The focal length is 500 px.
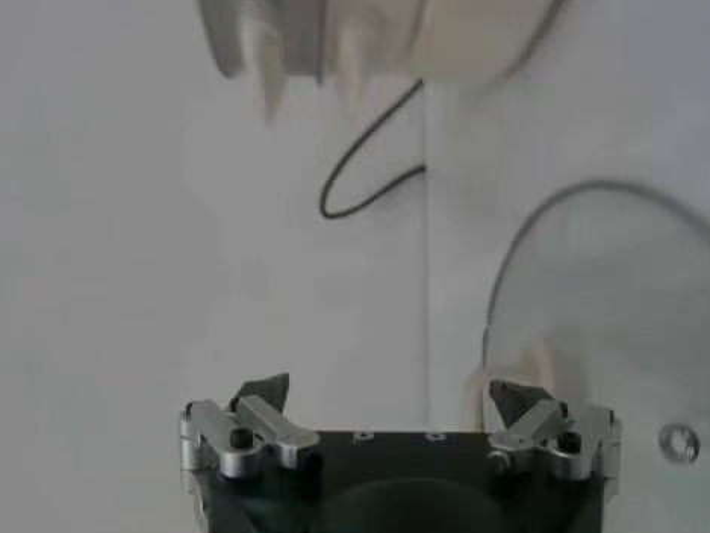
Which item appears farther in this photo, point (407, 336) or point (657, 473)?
point (407, 336)

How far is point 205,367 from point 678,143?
463 millimetres

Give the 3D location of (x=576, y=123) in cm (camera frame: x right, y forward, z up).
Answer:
(12.9, 29.0, 8.3)

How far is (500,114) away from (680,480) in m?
0.280

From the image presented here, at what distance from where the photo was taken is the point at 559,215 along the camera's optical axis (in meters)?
0.315

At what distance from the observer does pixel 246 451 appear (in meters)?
0.150

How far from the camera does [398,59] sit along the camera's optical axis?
31.4 centimetres

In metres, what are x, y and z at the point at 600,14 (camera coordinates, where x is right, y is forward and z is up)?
(0.131, 0.264, 0.134)

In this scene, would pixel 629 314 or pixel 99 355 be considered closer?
pixel 629 314

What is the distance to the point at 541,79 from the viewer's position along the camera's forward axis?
1.071 ft

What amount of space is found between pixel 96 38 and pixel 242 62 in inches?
14.47

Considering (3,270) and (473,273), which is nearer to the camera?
(473,273)

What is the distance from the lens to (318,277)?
57.8cm

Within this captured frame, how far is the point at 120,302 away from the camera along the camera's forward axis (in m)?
0.532

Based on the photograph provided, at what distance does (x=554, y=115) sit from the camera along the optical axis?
0.310 meters

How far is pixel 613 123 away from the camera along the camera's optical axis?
0.262m

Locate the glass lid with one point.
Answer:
[665, 335]

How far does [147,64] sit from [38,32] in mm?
128
